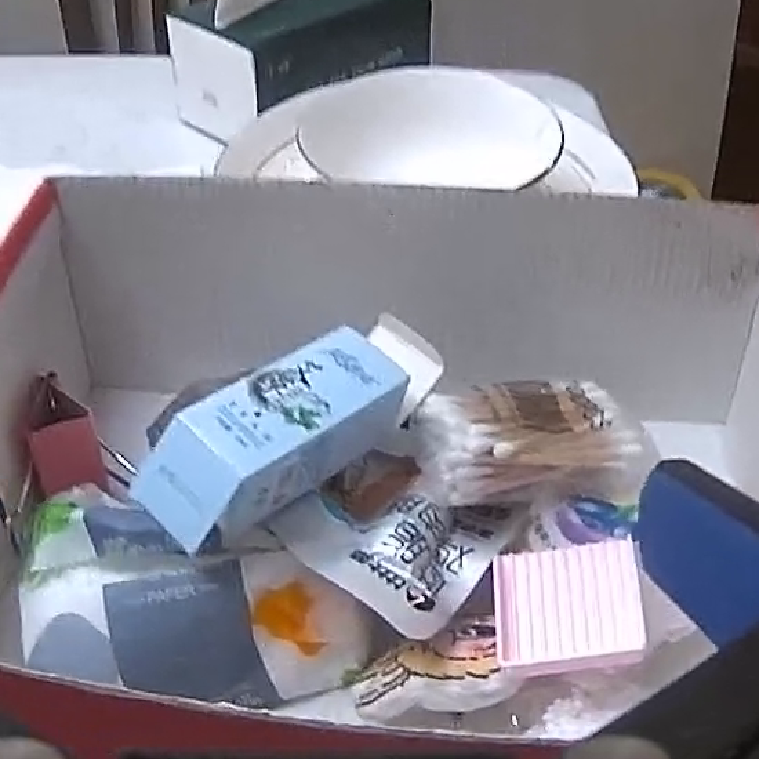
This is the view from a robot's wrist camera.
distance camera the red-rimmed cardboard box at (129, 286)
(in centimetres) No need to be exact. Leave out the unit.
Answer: 40
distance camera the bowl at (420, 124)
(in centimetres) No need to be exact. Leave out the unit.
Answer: 47
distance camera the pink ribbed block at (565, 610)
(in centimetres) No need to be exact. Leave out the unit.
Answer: 28
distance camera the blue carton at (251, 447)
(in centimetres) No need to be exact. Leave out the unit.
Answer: 28
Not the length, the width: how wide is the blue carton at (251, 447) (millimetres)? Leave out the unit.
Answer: 38
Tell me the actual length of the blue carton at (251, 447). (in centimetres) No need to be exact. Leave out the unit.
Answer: 9
